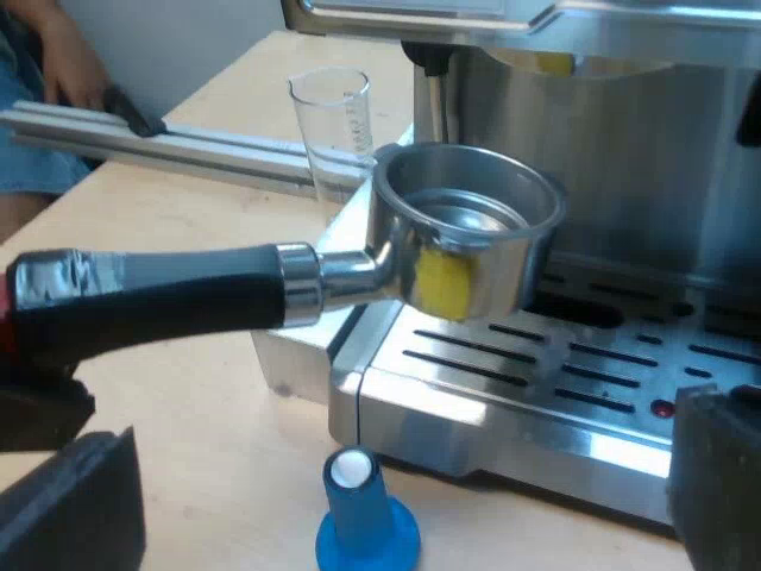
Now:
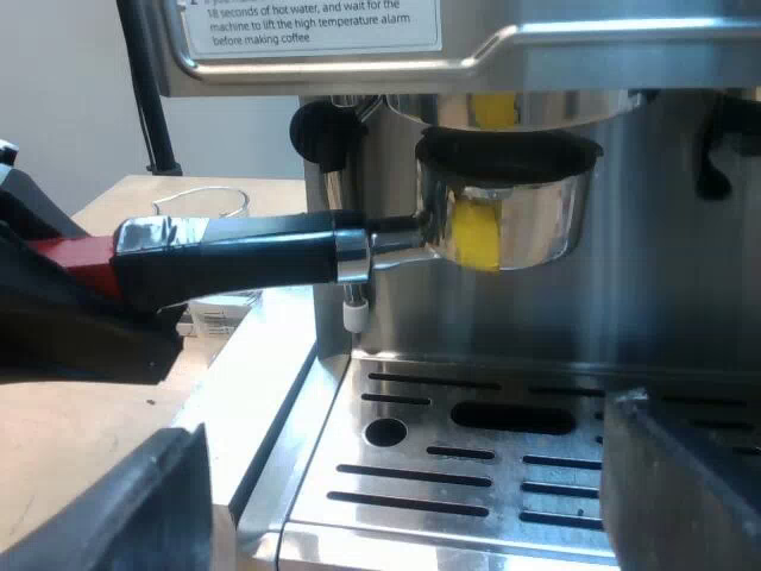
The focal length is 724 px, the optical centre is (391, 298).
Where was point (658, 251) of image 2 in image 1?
[727, 175]
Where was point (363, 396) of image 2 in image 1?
hidden
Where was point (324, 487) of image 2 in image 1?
[401, 345]
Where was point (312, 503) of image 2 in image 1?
[389, 356]
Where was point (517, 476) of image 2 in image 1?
[560, 358]
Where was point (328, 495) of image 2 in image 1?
[403, 352]
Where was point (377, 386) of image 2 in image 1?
hidden
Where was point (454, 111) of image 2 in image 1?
[523, 60]
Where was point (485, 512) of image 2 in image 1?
[524, 382]
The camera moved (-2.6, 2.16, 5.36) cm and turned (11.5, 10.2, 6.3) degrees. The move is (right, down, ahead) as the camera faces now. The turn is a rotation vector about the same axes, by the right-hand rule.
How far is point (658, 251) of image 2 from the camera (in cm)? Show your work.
Match in image 1: (727, 175)
Lens distortion: small
Corrected for the turn = (727, 175) rotated by (-11.5, -10.2, -6.3) degrees = (570, 298)
Shift in x = 570 - 658 = -88 px
Pixels from centre = 570 - 391 = 179 px
Depth = (focal length * move right - pixels from centre * move ahead) / shift = (724 * (-2.6) - 179 * 5.36) / (-88) = (-1882.4 - 959.44) / (-88) = -2841.84 / (-88) = 32.3 cm
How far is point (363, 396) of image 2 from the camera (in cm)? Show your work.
Match in image 1: hidden, so can't triangulate
Estimated depth ~ 35.3 cm
